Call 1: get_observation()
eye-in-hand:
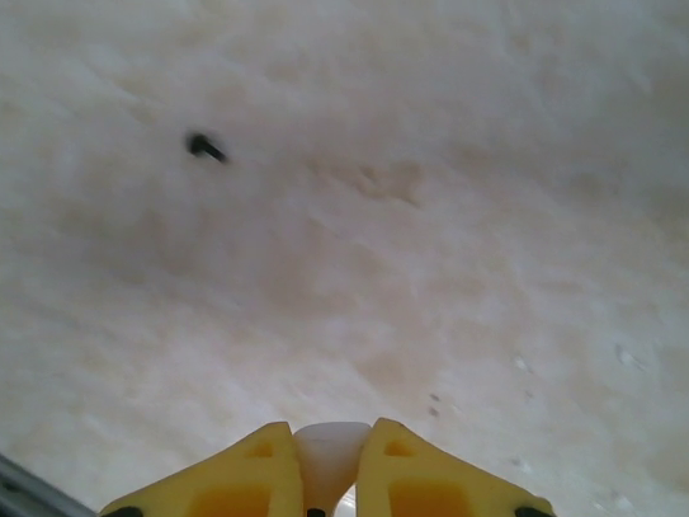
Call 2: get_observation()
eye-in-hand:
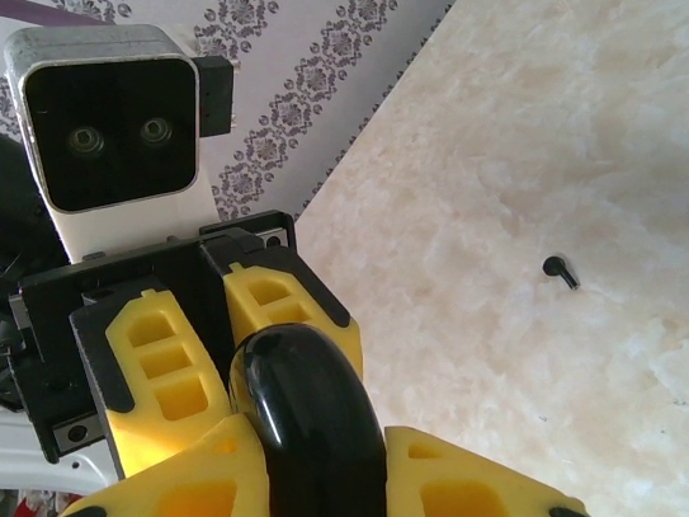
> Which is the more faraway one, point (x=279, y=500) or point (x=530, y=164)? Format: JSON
{"result": "point (x=530, y=164)"}
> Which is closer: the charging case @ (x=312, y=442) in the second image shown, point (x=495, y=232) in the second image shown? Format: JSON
{"result": "charging case @ (x=312, y=442) in the second image shown"}
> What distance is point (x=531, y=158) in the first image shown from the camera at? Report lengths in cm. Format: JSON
{"result_cm": 28.6}
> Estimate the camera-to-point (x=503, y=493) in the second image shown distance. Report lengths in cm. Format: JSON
{"result_cm": 6.9}
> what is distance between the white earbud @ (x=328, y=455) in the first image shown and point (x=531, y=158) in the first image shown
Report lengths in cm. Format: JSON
{"result_cm": 24.6}
